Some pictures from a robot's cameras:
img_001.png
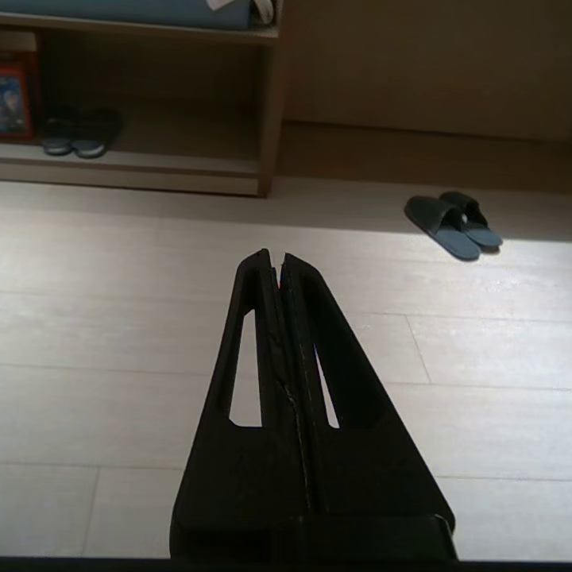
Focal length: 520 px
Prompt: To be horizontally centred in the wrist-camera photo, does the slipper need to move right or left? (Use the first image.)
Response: Left

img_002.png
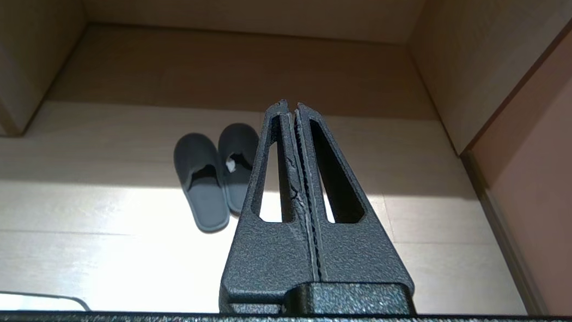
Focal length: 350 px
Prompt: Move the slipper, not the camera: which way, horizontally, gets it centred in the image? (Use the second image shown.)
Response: Right

